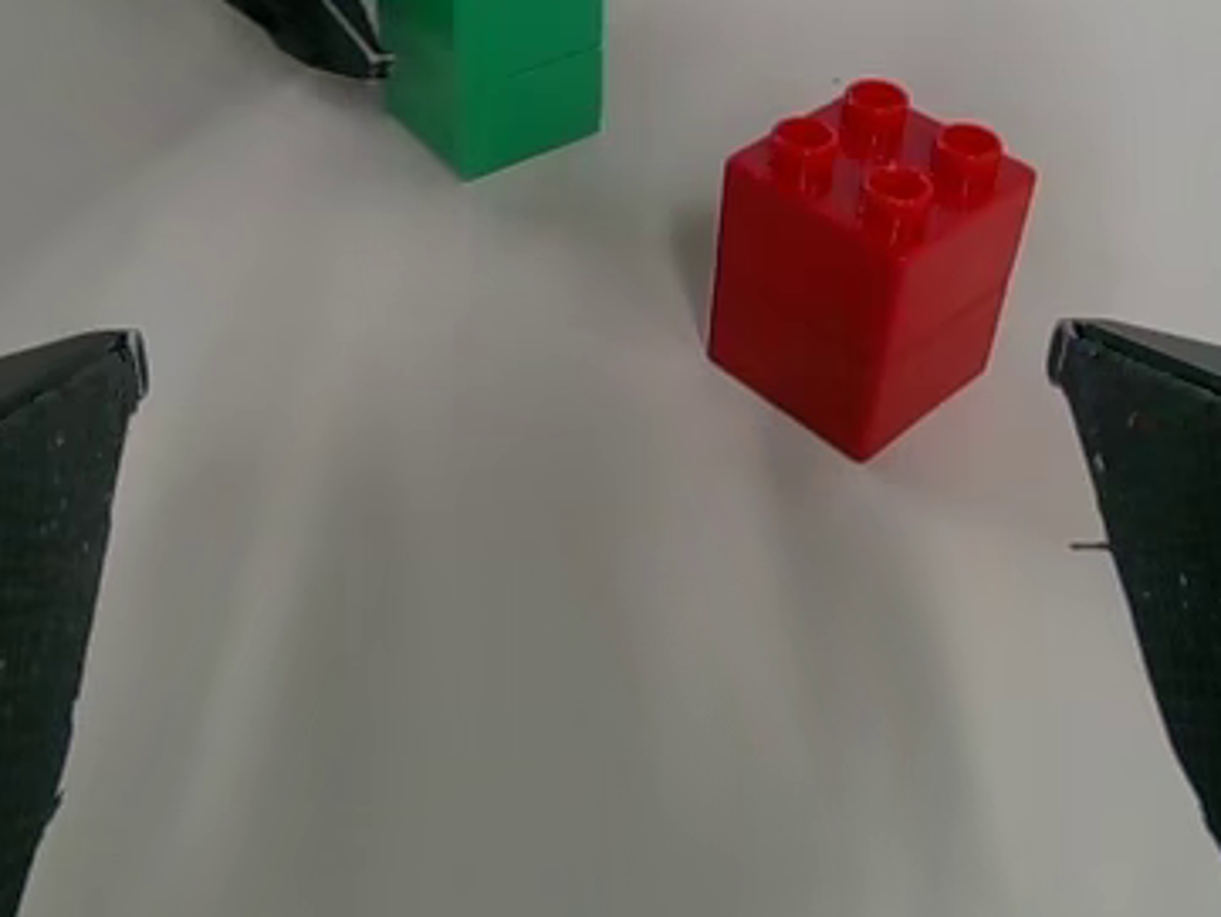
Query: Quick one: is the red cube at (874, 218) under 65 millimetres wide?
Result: Yes
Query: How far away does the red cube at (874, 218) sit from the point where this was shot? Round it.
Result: 17 centimetres
